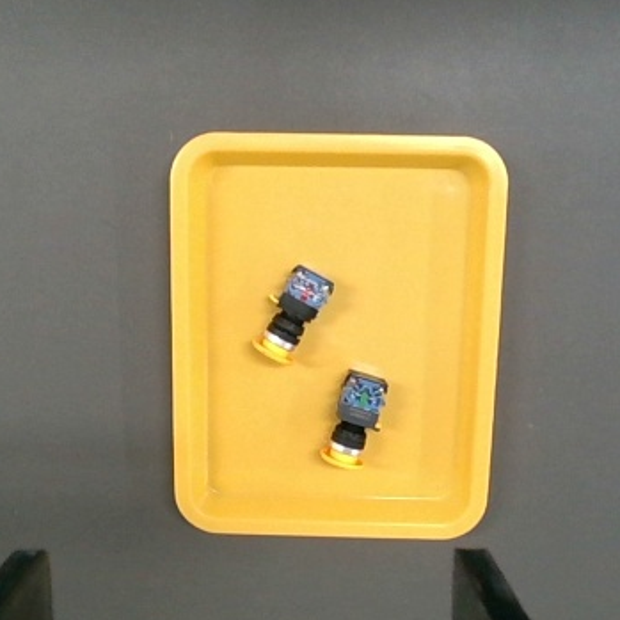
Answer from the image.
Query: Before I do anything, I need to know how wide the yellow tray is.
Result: 26.4 centimetres
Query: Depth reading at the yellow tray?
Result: 56.8 centimetres
